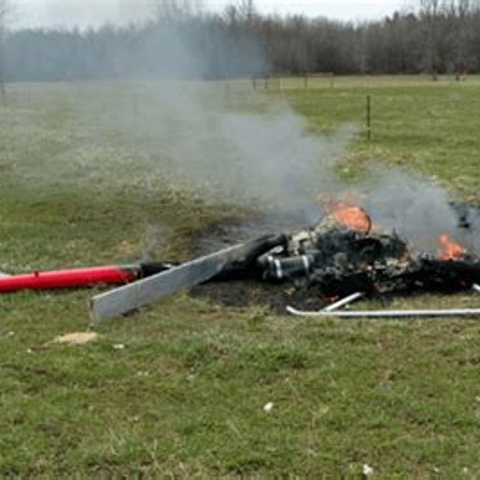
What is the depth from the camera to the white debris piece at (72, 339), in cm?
550.0
